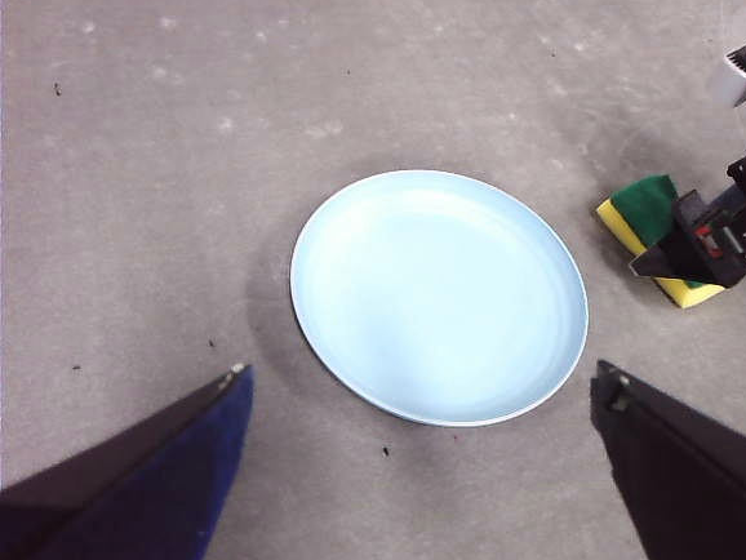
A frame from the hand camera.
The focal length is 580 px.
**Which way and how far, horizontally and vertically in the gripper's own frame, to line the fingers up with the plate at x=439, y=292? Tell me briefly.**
Move 0.011 meters to the right and 0.090 meters down.

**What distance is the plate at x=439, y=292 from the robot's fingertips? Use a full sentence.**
The gap from the gripper tips to the plate at x=439, y=292 is around 0.278 meters.

